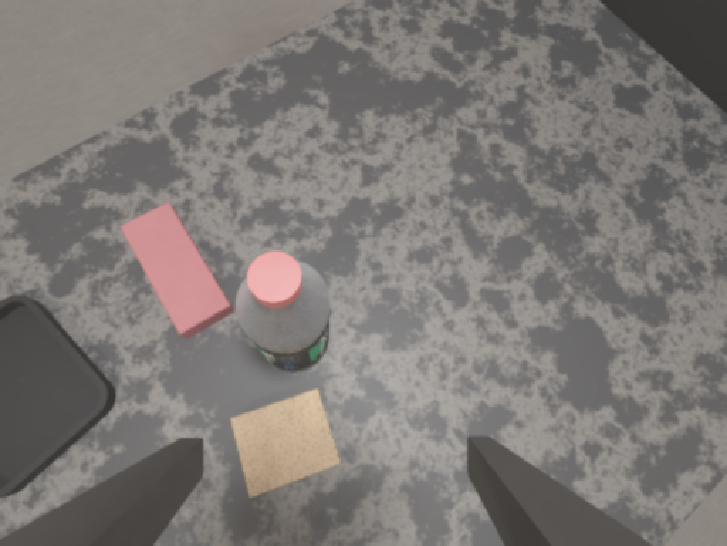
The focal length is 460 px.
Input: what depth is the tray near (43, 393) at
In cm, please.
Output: 40.0 cm
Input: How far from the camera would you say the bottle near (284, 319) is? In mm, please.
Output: 284 mm
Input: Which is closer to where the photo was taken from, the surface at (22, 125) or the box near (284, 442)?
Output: the box near (284, 442)
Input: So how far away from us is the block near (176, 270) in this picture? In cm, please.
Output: 42.1 cm
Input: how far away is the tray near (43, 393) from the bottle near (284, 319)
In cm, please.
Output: 26.6 cm
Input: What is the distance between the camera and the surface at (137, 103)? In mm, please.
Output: 1278 mm
